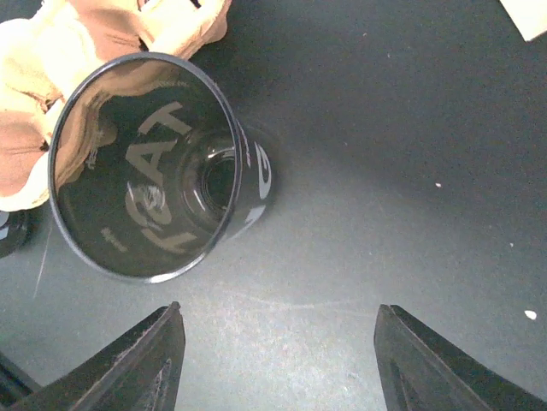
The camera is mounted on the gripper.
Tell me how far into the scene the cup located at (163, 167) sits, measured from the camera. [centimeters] 19.3 cm.
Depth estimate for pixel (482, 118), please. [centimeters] 17.6 cm.
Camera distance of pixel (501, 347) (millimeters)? 174 mm.
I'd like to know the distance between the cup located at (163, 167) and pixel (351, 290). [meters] 0.131 m.
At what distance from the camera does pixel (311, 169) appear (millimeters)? 203 mm.
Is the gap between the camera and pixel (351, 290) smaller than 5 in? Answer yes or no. No.
